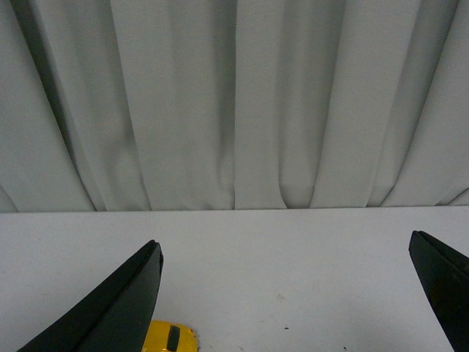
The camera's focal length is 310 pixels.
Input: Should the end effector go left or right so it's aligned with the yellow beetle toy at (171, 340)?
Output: left
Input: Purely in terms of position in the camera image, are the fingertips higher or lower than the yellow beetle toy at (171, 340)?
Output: higher
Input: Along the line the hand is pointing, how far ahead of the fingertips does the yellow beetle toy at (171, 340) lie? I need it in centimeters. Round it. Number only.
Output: 10
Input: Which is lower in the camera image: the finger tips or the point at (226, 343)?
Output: the point at (226, 343)
